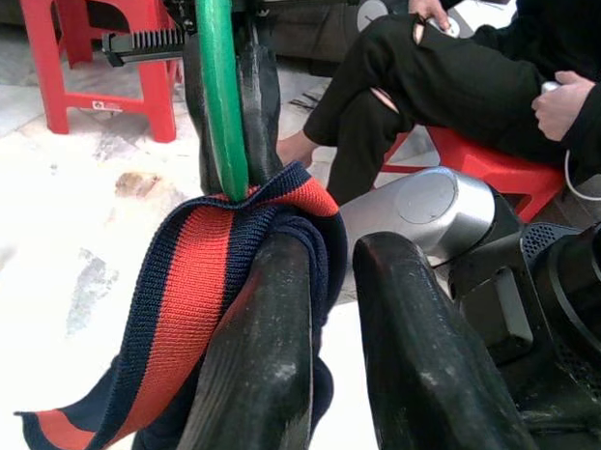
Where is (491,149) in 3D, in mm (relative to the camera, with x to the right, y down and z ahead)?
(385, -153, 782)

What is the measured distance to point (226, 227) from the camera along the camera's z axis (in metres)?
0.089

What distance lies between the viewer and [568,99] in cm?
56.9

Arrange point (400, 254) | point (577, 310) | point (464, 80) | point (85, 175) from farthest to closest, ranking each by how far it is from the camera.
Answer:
point (85, 175) → point (464, 80) → point (577, 310) → point (400, 254)

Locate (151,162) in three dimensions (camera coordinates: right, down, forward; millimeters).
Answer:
(-432, -180, 1132)

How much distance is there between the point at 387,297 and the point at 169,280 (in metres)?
0.046

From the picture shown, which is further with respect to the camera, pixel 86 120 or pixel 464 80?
pixel 86 120

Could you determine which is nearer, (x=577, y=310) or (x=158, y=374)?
(x=158, y=374)

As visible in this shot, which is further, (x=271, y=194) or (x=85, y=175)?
(x=85, y=175)

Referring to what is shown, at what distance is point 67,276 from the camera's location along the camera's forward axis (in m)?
0.890

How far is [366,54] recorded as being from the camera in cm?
71.2

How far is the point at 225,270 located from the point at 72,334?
898 mm

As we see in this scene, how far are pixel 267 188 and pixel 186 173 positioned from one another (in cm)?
112.1

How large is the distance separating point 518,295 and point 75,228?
39.39 inches

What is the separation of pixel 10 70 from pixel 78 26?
0.235m

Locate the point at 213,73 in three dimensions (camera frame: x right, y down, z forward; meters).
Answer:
(-0.017, -0.029, 0.074)

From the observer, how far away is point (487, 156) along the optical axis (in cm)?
77.1

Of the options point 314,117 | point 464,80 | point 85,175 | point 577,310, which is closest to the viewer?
point 577,310

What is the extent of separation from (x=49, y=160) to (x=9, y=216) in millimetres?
187

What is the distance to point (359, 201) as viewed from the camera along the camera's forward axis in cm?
38.1

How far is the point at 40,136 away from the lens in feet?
3.493

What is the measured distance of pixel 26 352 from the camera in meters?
0.785

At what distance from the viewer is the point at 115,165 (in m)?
1.089
